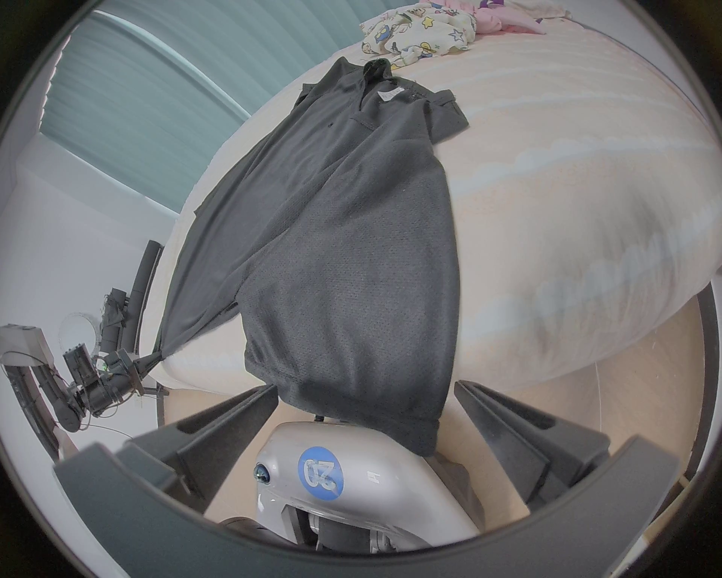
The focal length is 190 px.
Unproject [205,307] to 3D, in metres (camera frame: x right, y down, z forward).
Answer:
(-0.188, 0.022, 0.198)

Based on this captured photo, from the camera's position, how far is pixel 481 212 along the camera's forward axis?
8.9cm

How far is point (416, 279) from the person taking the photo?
0.316 ft

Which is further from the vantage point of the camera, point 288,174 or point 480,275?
point 288,174

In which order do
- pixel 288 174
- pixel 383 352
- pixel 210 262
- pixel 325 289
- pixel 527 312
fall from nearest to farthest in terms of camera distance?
pixel 527 312 < pixel 383 352 < pixel 325 289 < pixel 288 174 < pixel 210 262

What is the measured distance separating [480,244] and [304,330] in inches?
4.38

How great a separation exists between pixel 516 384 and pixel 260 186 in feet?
1.08

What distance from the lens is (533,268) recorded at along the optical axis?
0.234 feet

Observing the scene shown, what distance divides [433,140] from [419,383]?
15.5cm

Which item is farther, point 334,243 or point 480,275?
point 334,243

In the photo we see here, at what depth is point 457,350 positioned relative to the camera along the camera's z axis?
8.3 centimetres

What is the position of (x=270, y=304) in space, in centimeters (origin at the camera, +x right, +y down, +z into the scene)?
(-6.4, 1.1, 13.2)

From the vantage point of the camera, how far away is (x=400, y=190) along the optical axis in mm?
114

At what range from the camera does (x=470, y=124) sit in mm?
108

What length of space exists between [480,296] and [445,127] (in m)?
0.12

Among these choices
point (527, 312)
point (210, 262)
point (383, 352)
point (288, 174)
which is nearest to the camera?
point (527, 312)

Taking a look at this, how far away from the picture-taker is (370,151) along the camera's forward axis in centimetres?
12.5

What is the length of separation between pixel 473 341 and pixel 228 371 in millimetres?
216

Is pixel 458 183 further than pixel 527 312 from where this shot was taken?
Yes

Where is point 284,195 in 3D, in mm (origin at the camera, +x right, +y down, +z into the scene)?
(-80, -99, 186)

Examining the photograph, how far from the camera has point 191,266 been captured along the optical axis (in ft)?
0.94

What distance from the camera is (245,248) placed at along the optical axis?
191 mm

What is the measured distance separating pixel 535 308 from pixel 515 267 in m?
0.02
